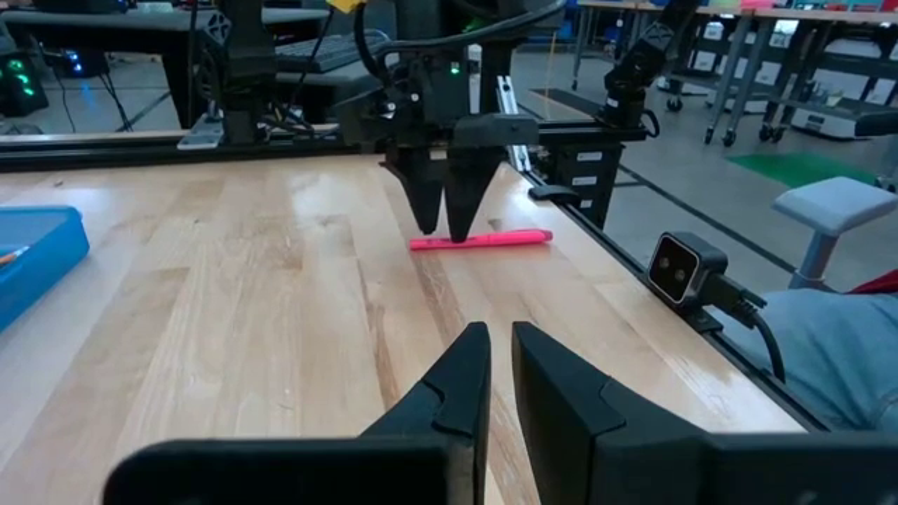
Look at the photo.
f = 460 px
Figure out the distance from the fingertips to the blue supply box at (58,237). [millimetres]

415 millimeters

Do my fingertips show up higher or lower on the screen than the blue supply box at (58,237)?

lower

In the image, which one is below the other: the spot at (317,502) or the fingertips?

the spot at (317,502)

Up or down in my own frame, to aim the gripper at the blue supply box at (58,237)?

down

